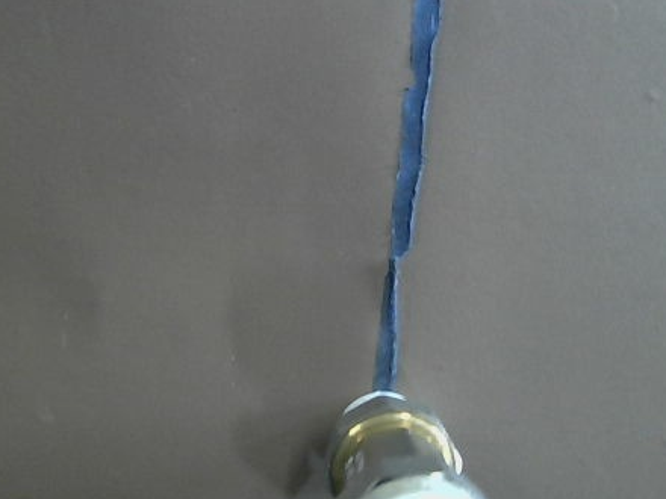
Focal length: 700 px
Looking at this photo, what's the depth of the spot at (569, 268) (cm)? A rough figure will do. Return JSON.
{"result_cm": 25}
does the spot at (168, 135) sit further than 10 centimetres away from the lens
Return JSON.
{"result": true}
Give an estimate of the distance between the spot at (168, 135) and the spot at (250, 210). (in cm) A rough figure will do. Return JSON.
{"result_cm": 4}
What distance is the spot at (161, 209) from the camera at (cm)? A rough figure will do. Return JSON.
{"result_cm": 24}
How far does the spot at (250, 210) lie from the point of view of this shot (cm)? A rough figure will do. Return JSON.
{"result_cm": 24}
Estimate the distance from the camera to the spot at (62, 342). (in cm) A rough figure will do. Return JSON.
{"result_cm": 24}
